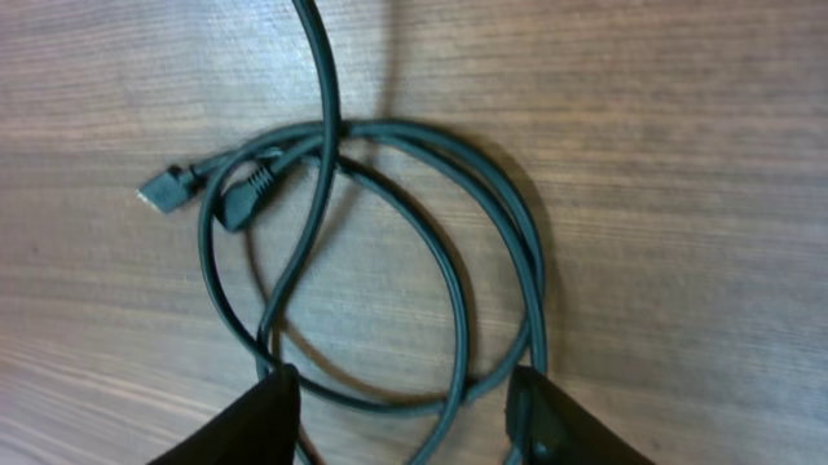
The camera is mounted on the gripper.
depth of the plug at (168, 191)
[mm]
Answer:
176 millimetres
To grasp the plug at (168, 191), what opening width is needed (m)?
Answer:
0.015 metres
